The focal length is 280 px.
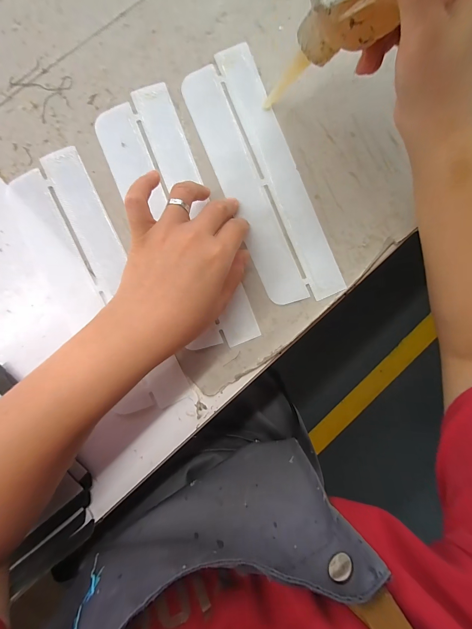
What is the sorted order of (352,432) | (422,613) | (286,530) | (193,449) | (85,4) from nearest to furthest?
(422,613) < (286,530) < (85,4) < (193,449) < (352,432)

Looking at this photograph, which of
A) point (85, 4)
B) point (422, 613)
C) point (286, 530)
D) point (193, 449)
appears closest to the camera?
point (422, 613)

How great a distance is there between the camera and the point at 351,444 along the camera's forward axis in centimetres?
109.1

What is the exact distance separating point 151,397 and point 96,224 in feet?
0.508

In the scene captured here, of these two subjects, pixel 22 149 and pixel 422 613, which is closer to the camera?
pixel 422 613

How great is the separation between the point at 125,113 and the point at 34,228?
123mm

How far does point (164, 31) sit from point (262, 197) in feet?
0.519

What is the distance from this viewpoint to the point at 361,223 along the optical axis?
261mm

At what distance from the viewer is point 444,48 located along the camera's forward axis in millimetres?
158

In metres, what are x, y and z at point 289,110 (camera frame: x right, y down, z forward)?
(0.047, -0.180, 0.247)

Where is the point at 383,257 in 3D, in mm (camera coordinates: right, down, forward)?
(137, -53, 262)

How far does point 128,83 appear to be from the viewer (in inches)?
9.30

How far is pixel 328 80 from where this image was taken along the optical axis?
0.252 meters

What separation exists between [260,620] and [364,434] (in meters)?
1.067

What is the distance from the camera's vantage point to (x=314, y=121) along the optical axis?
0.821ft

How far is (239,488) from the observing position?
0.218m

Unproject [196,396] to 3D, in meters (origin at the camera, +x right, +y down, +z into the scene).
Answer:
(-0.035, 0.072, 0.249)

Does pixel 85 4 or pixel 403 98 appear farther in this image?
pixel 85 4

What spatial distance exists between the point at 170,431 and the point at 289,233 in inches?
8.10

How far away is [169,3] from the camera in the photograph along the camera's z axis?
0.237 meters

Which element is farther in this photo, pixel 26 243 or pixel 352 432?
pixel 352 432

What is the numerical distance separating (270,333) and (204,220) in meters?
0.114

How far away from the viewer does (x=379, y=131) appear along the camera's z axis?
0.259m
